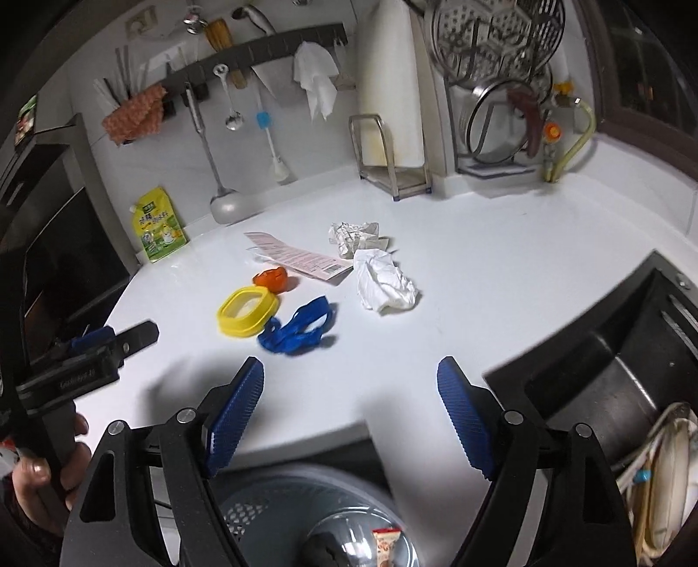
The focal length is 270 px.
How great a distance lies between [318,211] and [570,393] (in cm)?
50.6

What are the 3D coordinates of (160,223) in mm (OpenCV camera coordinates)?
(-493, -193, 549)

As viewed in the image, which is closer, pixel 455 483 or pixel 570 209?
pixel 455 483

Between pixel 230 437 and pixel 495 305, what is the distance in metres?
0.246

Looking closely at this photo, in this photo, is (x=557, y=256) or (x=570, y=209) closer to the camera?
(x=557, y=256)

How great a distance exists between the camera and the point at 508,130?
34.5 centimetres

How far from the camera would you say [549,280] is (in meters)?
0.241

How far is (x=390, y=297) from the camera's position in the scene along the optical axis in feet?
0.829

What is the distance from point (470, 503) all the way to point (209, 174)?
2.423 feet

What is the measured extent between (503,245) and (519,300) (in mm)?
108

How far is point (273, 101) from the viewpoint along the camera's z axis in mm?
479

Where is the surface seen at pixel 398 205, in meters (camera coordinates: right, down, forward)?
(0.086, -0.167, 0.463)

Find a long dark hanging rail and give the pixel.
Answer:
[271, 47]

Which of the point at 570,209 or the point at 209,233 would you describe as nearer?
the point at 570,209

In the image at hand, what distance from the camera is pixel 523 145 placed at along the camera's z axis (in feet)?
1.264

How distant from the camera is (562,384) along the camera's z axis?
0.155 meters

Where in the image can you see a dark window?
(645, 65)

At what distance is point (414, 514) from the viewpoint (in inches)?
4.77

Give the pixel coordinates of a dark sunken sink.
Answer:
[611, 371]

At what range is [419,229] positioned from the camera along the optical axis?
0.378 metres
